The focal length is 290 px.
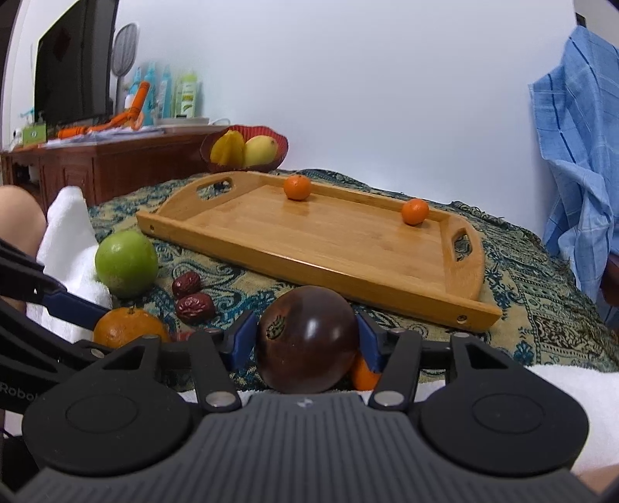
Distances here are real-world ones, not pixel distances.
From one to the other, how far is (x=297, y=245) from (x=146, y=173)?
47.9 cm

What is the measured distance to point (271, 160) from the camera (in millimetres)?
628

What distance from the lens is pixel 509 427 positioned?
0.126ft

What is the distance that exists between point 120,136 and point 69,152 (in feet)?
0.43

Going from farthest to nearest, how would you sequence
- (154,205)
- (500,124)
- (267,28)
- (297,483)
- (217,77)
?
(217,77)
(267,28)
(500,124)
(154,205)
(297,483)

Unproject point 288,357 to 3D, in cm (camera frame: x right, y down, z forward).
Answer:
(-0.8, 4.6, 11.4)

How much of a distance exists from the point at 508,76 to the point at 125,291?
35.55 inches

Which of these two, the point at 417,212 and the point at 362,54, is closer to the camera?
the point at 417,212

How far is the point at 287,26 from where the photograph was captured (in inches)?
27.45

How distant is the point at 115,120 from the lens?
24.67 inches

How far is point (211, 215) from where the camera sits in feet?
1.14

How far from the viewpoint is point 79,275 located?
0.675 feet

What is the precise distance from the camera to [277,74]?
768mm

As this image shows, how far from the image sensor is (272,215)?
1.187ft

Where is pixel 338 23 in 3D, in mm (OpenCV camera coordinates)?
(91, -645, 644)

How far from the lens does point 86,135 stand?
0.44m

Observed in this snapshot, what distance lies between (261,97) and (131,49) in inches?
24.01

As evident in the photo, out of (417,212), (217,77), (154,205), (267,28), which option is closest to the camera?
(417,212)

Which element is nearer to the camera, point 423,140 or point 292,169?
point 423,140

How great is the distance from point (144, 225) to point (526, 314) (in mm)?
420

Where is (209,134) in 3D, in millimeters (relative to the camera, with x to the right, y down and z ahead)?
(-263, -304, 707)

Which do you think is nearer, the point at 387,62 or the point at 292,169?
the point at 387,62

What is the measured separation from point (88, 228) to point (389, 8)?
2.834ft
